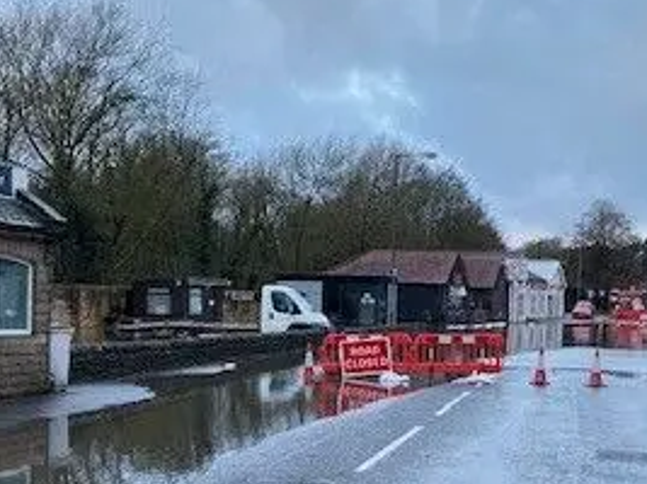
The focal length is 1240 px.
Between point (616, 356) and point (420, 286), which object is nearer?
point (616, 356)

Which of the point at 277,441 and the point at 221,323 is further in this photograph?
the point at 221,323

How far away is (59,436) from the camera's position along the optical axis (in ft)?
50.9

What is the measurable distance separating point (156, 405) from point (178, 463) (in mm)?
6810

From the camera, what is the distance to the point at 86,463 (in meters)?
13.3

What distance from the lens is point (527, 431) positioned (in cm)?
1604

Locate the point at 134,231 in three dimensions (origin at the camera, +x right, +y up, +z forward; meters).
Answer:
(-7.02, 0.40, 46.45)

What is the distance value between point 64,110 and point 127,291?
7.82 m

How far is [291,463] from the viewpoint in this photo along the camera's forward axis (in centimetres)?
1314

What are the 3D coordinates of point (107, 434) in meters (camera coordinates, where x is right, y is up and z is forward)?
(-2.75, -2.47, 15.94)

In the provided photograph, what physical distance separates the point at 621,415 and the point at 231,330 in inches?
1027

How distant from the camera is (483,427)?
655 inches

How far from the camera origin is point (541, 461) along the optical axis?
43.4 feet

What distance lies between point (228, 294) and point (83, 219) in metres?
8.31

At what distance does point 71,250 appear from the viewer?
150 feet

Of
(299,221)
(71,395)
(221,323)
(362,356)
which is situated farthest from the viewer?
(299,221)

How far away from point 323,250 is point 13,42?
1229 inches

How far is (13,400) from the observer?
1981cm

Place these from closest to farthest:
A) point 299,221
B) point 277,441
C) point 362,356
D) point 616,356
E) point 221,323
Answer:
point 277,441
point 362,356
point 616,356
point 221,323
point 299,221

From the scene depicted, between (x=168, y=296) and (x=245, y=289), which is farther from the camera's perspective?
(x=245, y=289)

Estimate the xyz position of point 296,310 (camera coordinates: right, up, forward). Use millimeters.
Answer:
(-969, -2546, 45572)

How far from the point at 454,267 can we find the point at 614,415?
52.1m

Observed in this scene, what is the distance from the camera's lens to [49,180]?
45.2m
